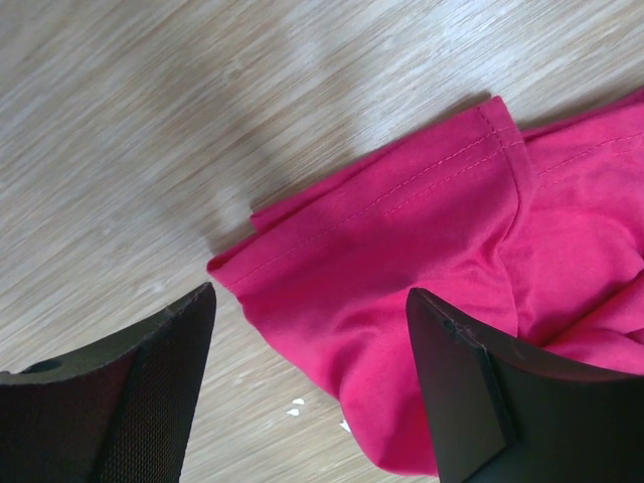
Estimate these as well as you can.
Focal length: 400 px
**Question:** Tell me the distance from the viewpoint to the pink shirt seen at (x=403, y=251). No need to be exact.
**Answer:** roughly 6 inches

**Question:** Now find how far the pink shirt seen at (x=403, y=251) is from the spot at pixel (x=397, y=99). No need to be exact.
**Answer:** roughly 2 inches

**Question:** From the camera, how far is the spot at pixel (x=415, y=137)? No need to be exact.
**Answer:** roughly 6 inches

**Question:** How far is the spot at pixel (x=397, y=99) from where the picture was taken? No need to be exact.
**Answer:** roughly 6 inches

